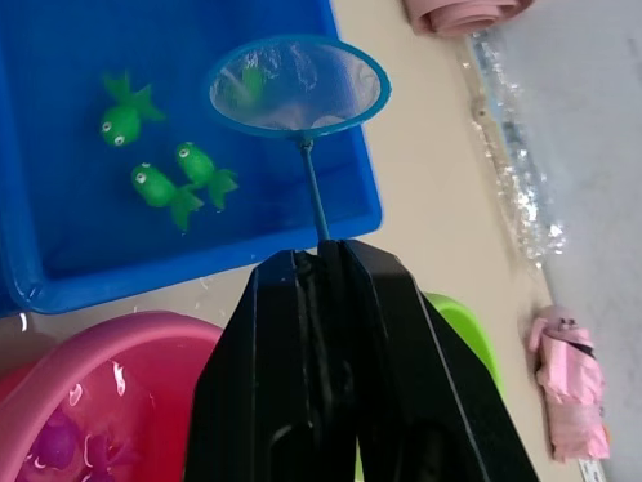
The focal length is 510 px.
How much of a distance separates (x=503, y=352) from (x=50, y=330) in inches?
18.54

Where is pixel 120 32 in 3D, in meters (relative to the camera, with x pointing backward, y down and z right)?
(-0.247, -0.106, -0.102)

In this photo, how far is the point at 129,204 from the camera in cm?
23.6

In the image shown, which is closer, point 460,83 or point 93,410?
point 93,410

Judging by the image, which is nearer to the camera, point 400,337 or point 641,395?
point 400,337

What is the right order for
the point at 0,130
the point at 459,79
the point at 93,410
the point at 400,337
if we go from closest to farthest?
the point at 400,337 → the point at 0,130 → the point at 93,410 → the point at 459,79

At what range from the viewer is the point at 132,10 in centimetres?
25.4

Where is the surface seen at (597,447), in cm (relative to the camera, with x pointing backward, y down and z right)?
(-62.6, 24.5, 32.7)

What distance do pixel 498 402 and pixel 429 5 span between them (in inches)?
21.35

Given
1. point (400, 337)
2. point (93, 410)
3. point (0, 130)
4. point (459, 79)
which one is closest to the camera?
point (400, 337)

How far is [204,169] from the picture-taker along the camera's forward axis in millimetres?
253

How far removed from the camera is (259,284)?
75mm

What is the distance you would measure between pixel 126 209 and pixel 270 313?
0.188 meters

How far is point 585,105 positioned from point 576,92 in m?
0.020

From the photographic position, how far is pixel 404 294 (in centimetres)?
7.1

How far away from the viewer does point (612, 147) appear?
0.660 metres

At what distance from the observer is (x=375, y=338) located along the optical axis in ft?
0.216

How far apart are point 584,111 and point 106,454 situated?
68.0 cm

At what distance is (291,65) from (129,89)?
9.2 cm

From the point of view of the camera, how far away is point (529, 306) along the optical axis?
2.030ft

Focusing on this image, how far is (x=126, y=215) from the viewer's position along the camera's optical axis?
0.766ft

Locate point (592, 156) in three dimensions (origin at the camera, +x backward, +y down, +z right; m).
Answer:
(-0.674, -0.110, 0.353)

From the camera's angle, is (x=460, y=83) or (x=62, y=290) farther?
(x=460, y=83)
